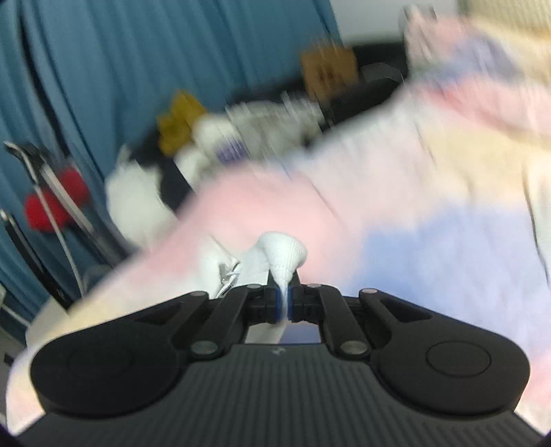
From the viewpoint of this photo, the spot at pixel (488, 154) is 33.0 centimeters away.
The depth of the spot at pixel (313, 113) exceeds that of the spot at pixel (229, 116) by 19.4 centimeters.
The photo places the spot at pixel (346, 257) at a depth of 30.3 centimeters.
Measured in 3D, the distance from the spot at pixel (333, 192) to the spot at pixel (488, 154) is 29.6 centimeters.
From the look of it, the spot at pixel (97, 86) is 91.6 centimeters from the camera.
